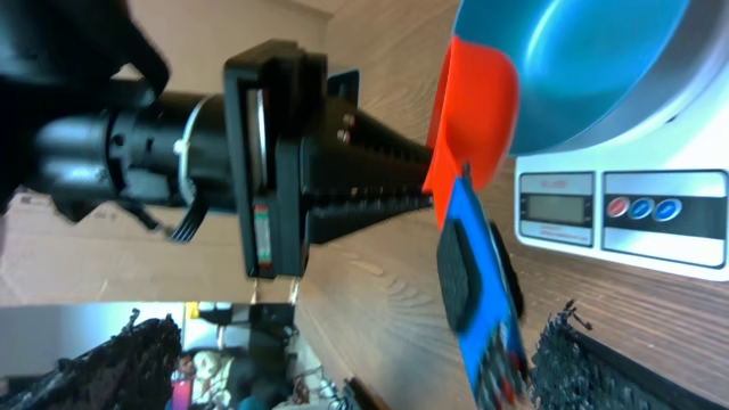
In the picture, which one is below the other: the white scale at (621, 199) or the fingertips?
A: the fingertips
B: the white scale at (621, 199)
A: the fingertips
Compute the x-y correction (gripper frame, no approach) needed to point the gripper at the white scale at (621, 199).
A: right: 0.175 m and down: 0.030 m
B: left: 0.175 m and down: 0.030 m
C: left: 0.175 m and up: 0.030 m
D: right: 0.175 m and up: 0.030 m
A: right: 0.175 m and down: 0.030 m
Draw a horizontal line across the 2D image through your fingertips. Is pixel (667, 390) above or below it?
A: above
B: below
B: below
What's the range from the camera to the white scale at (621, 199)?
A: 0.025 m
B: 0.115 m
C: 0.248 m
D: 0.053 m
C: 0.248 m
